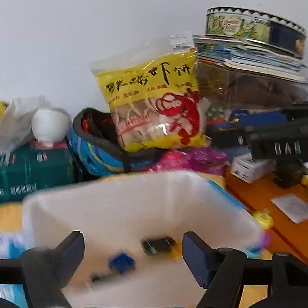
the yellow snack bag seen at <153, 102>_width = 0.215 m
